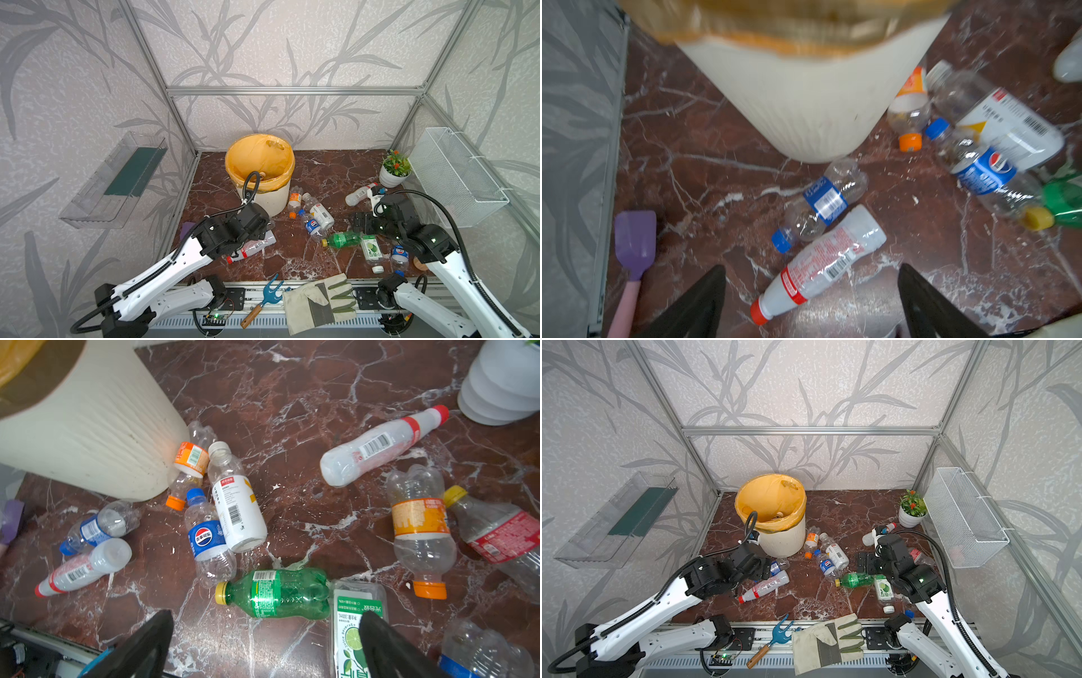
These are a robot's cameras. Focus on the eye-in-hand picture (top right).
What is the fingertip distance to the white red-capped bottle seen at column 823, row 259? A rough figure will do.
6 inches.

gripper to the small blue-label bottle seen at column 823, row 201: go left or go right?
Right.

